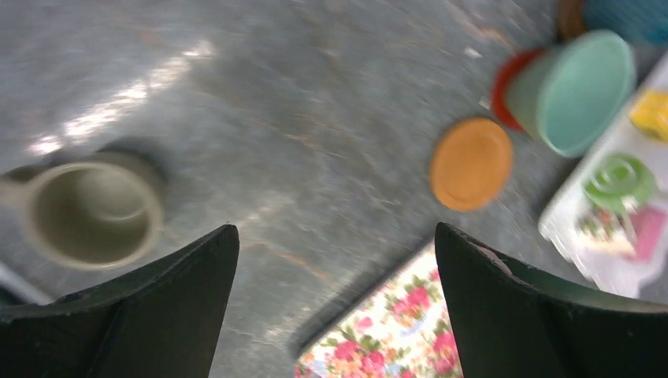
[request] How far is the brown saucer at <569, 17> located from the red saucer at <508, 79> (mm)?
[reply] 73 mm
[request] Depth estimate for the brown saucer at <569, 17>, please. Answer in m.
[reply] 0.30 m
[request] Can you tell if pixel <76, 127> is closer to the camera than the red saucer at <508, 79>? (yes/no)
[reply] Yes
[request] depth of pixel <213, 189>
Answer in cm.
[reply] 26 cm
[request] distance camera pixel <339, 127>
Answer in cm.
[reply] 28 cm
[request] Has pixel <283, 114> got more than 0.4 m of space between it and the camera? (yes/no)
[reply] No
